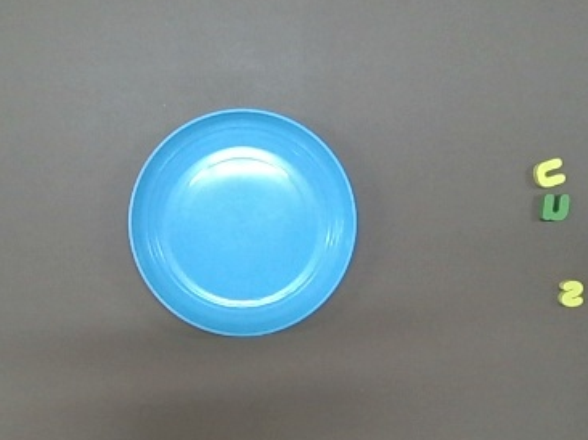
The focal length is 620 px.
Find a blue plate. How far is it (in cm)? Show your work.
Position in the image: (241, 203)
Edge pixels: (129, 222), (355, 222)
Apparent span = 355 − 129 = 226 px
Actual span ≈ 19.6 cm
Depth = focal length × actual span ÷ apparent span = 620 × 19.6 ÷ 226 = 53.8 cm
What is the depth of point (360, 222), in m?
0.564
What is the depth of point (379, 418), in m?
0.591
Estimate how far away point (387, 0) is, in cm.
53.6
